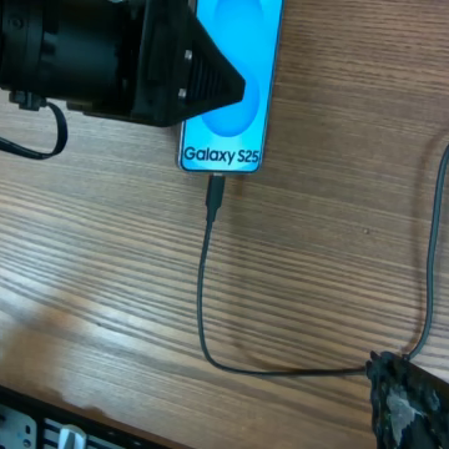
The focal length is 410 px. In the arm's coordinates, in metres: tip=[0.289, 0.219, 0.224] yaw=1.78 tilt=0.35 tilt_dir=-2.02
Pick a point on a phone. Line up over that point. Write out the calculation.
Phone: at (222, 141)
Where the gripper would land: (264, 207)
Error right in the picture ≈ -0.029 m
Error up in the picture ≈ 0.051 m
Picture right, in the arm's axes = (cos(yaw), sin(yaw)) = (cos(1.78), sin(1.78)) = (-0.208, 0.978)
Picture up, in the arm's axes = (-sin(yaw), cos(yaw)) = (-0.978, -0.208)
Move = error right * picture right + error up * picture up = -0.029 * (-0.208, 0.978) + 0.051 * (-0.978, -0.208) = (-0.044, -0.039) m
Goal = tip + move = (0.289, 0.219) + (-0.044, -0.039) = (0.245, 0.180) m
Length of the move = sqrt((-0.044)^2 + (-0.039)^2) = 0.059 m
Lined up to begin with (within 0.02 m)? 0.059 >= 0.02, so no
